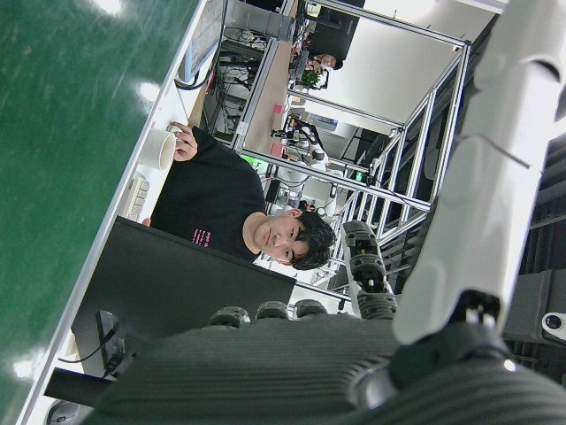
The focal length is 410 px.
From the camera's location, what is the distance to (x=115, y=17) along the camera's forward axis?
6.96 inches

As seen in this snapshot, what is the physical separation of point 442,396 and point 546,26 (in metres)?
0.086

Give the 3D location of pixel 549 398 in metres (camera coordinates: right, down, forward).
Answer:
(0.049, 0.034, 0.074)

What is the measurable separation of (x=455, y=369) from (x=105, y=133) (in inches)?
7.25

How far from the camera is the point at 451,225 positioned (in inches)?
3.72

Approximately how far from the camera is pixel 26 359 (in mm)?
195

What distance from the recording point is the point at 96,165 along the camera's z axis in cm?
20.1

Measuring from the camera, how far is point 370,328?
122 millimetres

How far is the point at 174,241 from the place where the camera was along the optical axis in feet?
1.637

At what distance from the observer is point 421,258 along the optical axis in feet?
0.328

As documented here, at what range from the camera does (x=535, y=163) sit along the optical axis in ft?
0.300

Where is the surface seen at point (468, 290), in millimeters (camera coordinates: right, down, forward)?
(40, 17, 90)

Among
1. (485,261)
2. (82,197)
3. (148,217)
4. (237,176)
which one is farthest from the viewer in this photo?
(237,176)

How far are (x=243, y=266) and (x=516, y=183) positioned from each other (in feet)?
1.391

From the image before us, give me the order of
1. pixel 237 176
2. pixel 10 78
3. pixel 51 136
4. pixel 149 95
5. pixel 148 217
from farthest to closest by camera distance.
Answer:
pixel 237 176, pixel 148 217, pixel 149 95, pixel 51 136, pixel 10 78

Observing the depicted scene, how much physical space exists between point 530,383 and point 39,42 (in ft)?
0.541

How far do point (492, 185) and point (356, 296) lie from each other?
133 mm

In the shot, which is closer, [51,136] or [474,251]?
[474,251]

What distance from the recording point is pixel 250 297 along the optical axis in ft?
1.696

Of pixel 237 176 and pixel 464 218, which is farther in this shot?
pixel 237 176

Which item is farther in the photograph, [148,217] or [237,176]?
[237,176]

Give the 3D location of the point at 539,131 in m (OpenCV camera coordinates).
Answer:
(0.057, -0.019, 0.092)

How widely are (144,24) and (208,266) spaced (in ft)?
1.113
